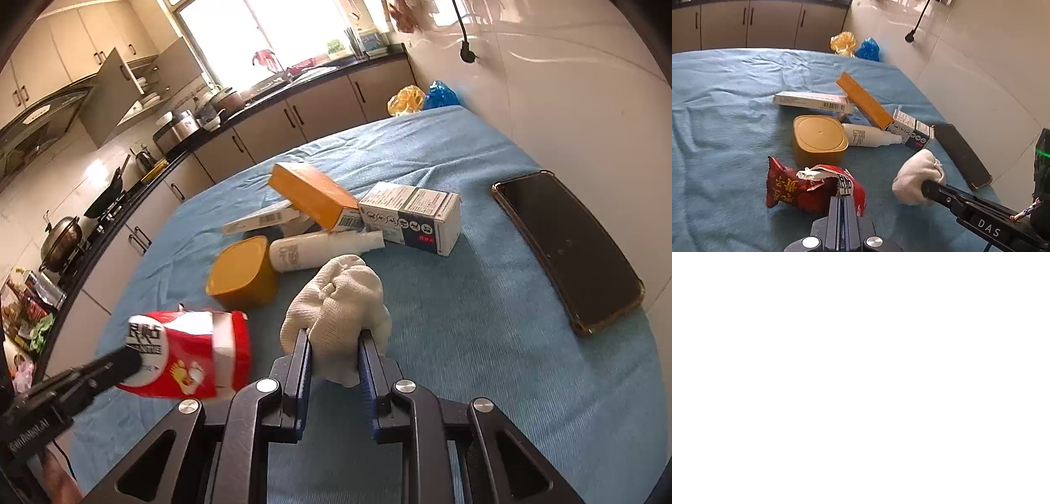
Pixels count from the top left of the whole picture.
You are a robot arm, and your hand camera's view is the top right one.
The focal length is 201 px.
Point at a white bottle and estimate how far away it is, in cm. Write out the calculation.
Pixel: (866, 135)
Endpoints: (871, 147), (872, 126)
Size in the image = √((872 - 871)² + (147 - 126)²) = 21 px
Real size ≈ 2.9 cm
Distance = focal length · real size / size in the image = 201 · 2.9 / 21 = 27.8 cm
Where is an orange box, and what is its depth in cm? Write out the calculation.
Pixel: (864, 101)
Endpoints: (839, 77), (887, 125)
Size in the image = √((887 - 839)² + (125 - 77)²) = 68 px
Real size ≈ 10.1 cm
Distance = focal length · real size / size in the image = 201 · 10.1 / 68 = 29.9 cm
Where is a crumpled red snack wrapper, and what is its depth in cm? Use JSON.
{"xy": [805, 191], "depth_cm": 16.3}
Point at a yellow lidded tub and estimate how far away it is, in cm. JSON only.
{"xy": [819, 139], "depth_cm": 23.5}
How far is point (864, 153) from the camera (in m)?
0.282
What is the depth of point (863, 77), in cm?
45.8
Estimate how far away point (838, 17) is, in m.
1.234
